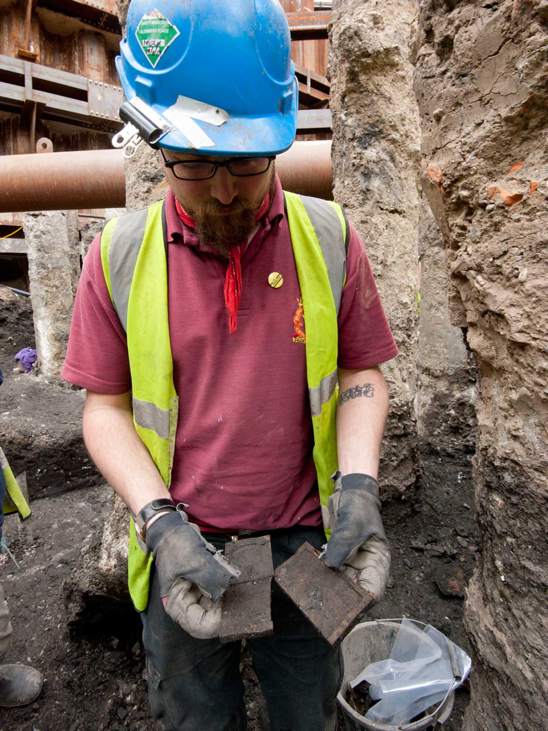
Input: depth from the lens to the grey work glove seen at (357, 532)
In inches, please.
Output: roughly 33.3in
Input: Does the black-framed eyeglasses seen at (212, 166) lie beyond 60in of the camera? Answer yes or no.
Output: no
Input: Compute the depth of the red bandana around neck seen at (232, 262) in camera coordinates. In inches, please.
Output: roughly 34.8in
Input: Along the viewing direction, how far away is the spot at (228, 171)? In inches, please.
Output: roughly 32.9in
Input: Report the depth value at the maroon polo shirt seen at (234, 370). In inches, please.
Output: roughly 35.2in
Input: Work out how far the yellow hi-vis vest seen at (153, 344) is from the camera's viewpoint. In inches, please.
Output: roughly 34.6in
